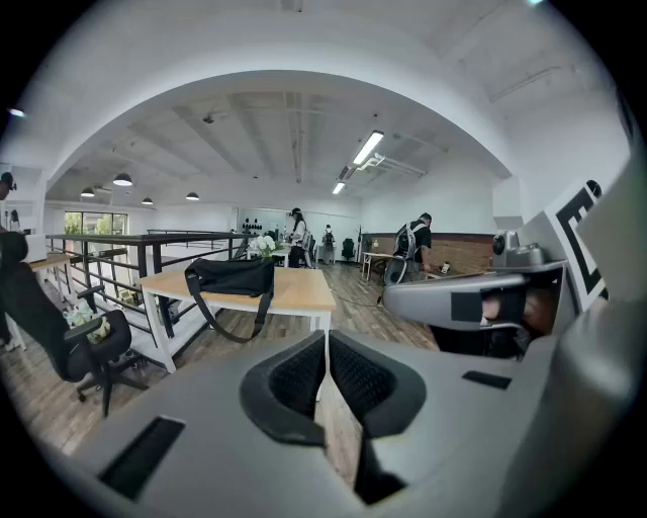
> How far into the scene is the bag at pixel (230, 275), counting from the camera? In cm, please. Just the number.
67
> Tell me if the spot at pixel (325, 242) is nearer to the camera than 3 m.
no
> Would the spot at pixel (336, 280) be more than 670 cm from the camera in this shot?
no
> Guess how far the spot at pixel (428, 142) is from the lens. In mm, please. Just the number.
2059
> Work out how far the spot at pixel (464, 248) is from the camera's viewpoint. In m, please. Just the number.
2.03
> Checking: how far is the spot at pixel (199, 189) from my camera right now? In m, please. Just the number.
4.89
